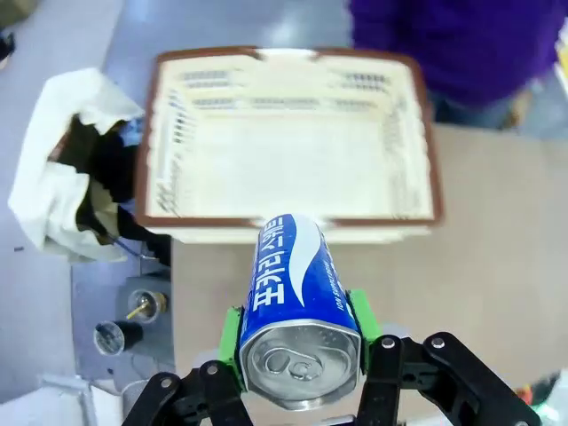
<question>Range to the point at (x=537, y=173), in inches?</question>
<answer>24.4 in.</answer>
<question>Where along the depth axis is the point at (x=412, y=412), counting from the camera, in inches?</question>
<answer>20.7 in.</answer>
<question>Distance, the point at (x=358, y=352) to the point at (x=448, y=307), in inches?</question>
<answer>21.3 in.</answer>
<question>From the camera's point of view, is the point at (x=448, y=307) or the point at (x=337, y=311) farther away?</question>
<answer>The point at (x=448, y=307).</answer>
<question>How far is it from the point at (x=339, y=62) over to the point at (x=337, y=311), in inches?</question>
<answer>16.3 in.</answer>
<question>depth of the point at (x=358, y=352)
(Unit: inches)</question>
<answer>4.4 in.</answer>
<question>Between the point at (x=111, y=252) and the point at (x=339, y=62), which is further from where the shot was taken?</question>
<answer>The point at (x=111, y=252).</answer>
